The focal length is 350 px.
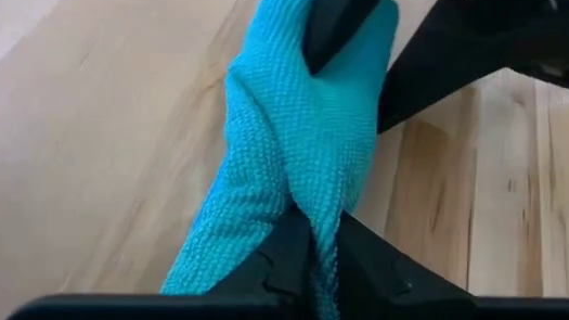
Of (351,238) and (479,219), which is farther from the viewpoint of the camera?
(479,219)

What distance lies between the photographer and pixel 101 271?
0.297 ft

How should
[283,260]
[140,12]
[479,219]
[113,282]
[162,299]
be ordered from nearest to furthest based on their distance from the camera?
[162,299]
[283,260]
[113,282]
[140,12]
[479,219]

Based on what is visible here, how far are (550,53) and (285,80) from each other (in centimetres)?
10.4

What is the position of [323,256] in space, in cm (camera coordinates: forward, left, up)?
(9.7, -1.1, -2.7)

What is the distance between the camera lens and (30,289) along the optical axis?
3.30 inches

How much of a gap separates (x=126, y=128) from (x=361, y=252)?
75 mm

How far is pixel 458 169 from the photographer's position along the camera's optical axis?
153mm

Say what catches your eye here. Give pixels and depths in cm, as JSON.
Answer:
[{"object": "teal towel", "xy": [299, 151], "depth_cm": 10.9}]

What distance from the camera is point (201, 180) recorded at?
111mm

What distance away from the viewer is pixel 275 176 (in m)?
0.109

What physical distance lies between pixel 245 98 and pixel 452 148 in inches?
3.82

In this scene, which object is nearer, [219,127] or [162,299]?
[162,299]

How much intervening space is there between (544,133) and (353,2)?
147mm

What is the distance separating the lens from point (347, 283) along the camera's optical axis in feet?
0.263

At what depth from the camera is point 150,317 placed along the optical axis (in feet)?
0.114

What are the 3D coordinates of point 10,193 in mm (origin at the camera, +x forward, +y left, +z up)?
(88, 69, -8)

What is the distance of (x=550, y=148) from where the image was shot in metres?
0.185
